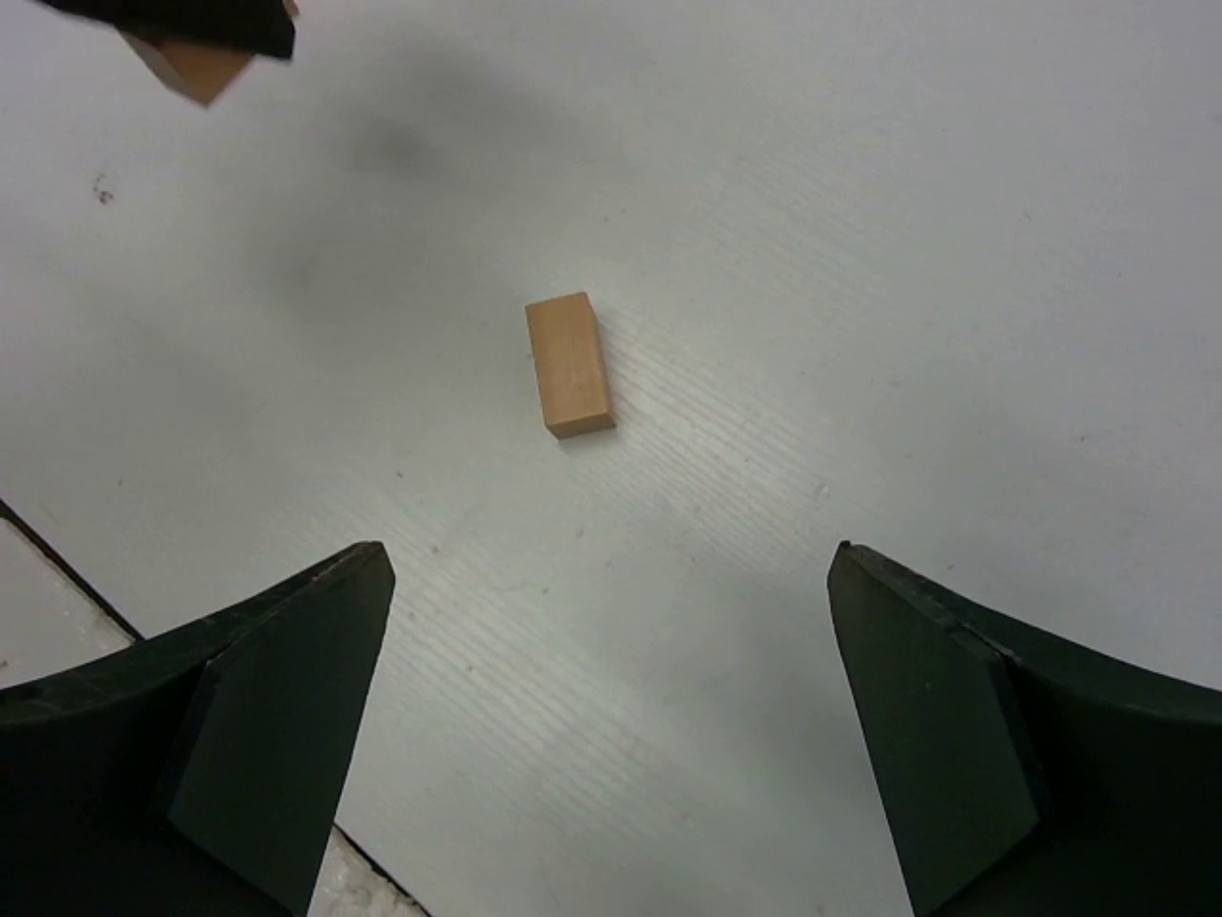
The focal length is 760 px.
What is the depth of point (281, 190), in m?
0.35
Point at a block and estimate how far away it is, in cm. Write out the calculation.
Location: (575, 392)
Endpoints: (558, 298), (581, 432)
Apparent size = √((581 - 558)² + (432 - 298)²) = 136 px
Physical size ≈ 5.2 cm
Distance from the camera = focal length · physical size / apparent size = 760 · 5.2 / 136 = 29.1 cm
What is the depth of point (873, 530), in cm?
28.1
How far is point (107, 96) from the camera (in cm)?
37.3
